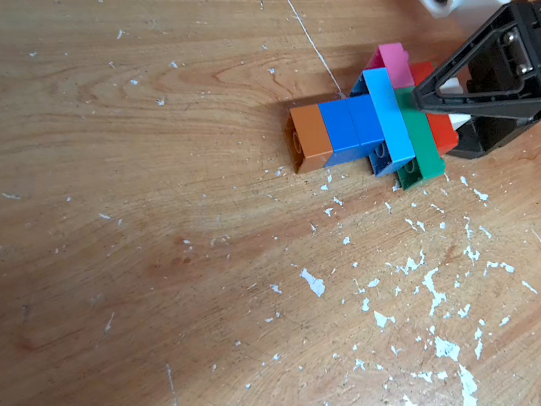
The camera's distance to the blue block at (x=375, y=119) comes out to 24.6 cm.
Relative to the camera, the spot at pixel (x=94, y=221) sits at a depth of 22.0 cm.
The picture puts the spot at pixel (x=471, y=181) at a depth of 29.0 cm.
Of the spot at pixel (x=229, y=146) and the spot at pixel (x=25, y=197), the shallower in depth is the spot at pixel (x=25, y=197).
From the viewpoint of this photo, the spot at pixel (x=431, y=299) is 24.4 cm away.
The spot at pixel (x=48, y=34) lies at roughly 25.1 cm from the camera.
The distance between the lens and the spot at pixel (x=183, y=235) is 22.6 cm.
